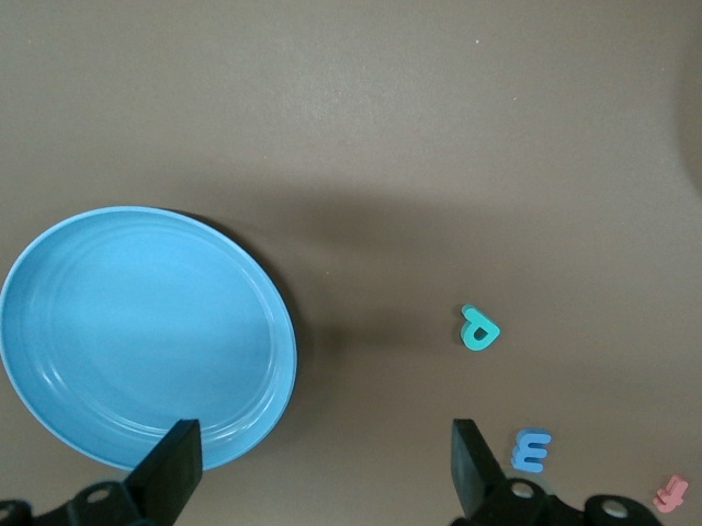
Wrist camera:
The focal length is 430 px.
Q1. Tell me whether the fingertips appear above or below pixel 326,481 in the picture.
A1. Above

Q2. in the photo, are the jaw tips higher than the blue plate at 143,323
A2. No

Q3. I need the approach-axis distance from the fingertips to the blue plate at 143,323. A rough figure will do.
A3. 0.14 m

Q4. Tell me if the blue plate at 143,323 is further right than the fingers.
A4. No

